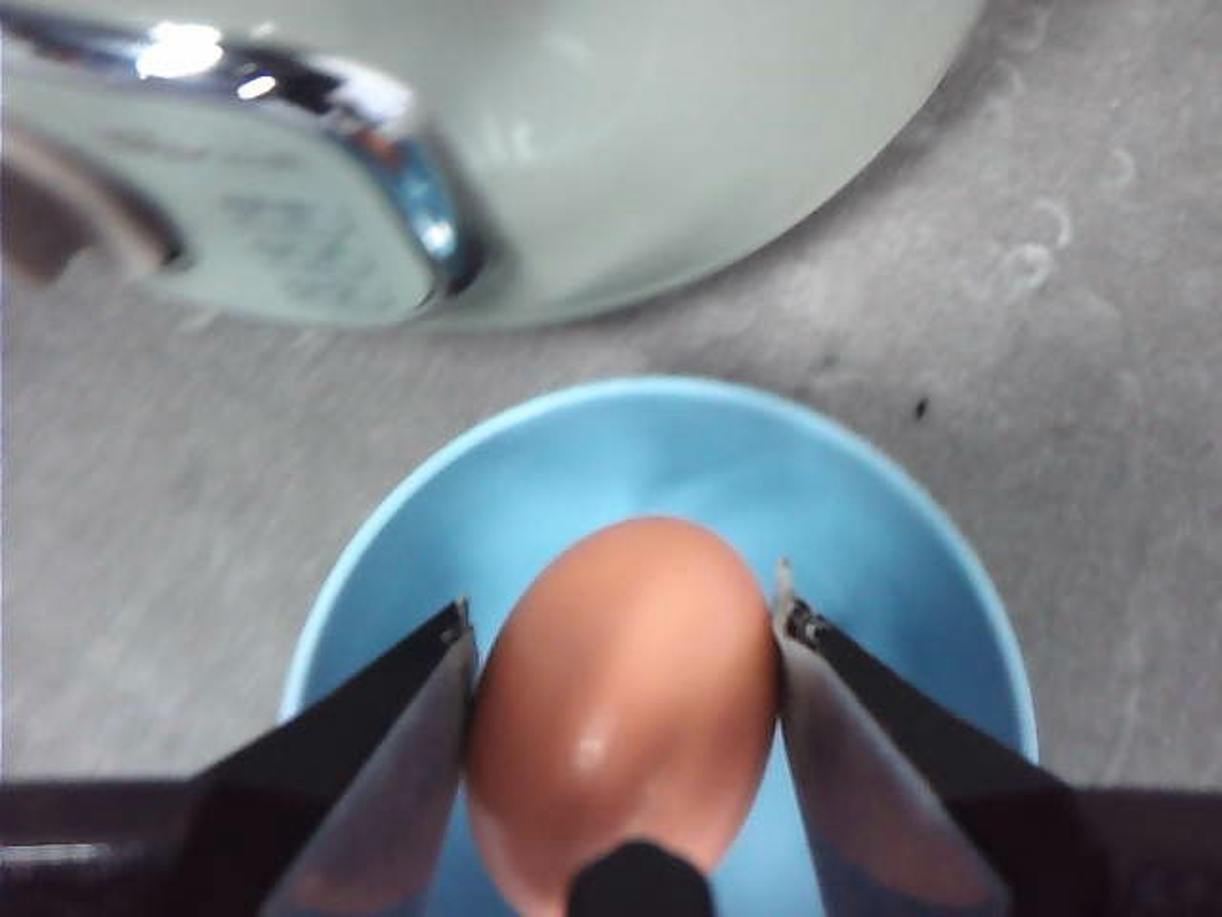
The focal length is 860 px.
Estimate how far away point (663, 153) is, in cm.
12.6
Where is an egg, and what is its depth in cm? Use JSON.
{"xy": [625, 698], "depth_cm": 10.1}
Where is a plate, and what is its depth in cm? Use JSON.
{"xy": [736, 459], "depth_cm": 16.4}
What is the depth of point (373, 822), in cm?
8.6
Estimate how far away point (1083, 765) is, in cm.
18.8
